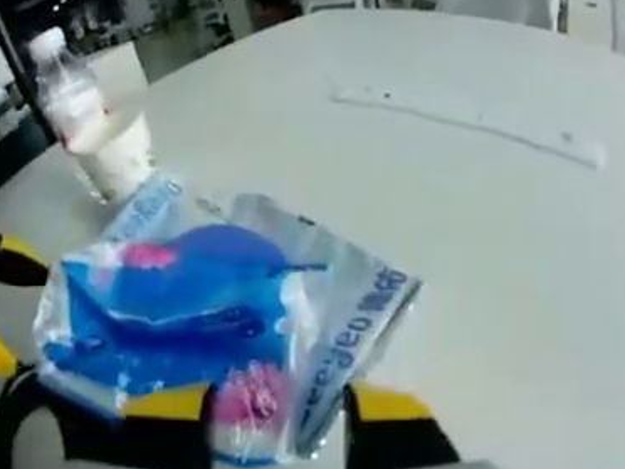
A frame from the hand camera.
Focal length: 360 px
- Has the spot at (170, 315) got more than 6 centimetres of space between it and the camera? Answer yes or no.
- Yes.
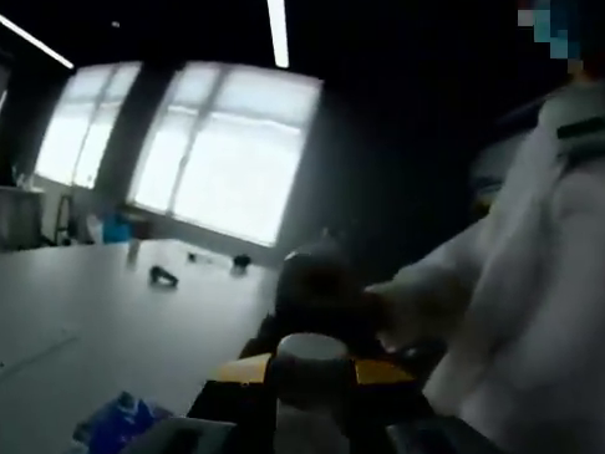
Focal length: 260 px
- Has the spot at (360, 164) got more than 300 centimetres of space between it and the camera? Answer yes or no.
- No.
